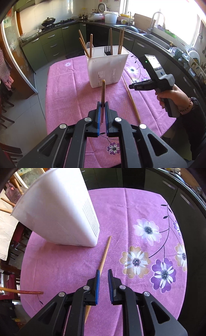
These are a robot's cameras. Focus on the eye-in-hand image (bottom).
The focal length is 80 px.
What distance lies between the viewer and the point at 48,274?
0.173 m

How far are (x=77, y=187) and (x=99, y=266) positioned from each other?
138mm

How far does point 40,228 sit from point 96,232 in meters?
0.107

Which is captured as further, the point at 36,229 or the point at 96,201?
the point at 96,201

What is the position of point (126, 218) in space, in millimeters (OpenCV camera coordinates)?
(59, -86, 180)

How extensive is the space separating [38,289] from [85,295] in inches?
8.47

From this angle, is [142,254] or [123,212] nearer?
[142,254]

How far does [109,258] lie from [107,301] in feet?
0.279

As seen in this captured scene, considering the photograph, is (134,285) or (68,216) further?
(134,285)

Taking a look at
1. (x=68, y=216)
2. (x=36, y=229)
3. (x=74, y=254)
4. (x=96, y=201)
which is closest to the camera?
(x=68, y=216)

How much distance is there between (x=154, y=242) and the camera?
5.84 inches

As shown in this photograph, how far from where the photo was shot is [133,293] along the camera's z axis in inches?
2.63

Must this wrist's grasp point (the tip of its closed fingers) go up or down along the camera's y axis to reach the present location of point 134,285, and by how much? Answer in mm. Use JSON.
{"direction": "down", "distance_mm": 24}

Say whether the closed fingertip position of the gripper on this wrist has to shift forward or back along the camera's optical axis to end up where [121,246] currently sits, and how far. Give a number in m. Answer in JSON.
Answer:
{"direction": "forward", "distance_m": 0.030}

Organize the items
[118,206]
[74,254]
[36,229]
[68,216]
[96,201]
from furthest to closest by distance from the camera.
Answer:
[96,201], [118,206], [74,254], [36,229], [68,216]

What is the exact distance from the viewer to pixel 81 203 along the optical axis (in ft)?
0.255

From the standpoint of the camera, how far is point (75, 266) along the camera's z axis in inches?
6.51

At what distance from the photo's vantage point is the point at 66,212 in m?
0.069

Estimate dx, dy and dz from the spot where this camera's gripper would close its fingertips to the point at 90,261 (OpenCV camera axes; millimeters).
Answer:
(-26, -19, 33)

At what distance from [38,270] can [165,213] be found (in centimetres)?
43.5

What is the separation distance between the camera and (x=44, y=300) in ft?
0.499

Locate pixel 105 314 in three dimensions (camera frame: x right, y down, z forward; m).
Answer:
(0.006, 0.121, 0.122)

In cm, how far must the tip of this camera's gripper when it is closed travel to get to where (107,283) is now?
2.6

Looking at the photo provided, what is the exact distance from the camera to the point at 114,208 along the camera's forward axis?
0.651 ft

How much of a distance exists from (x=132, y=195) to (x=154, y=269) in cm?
24.6

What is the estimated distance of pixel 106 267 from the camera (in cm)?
15.3

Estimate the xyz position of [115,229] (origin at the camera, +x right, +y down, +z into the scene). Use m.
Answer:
(0.031, -0.056, 0.176)
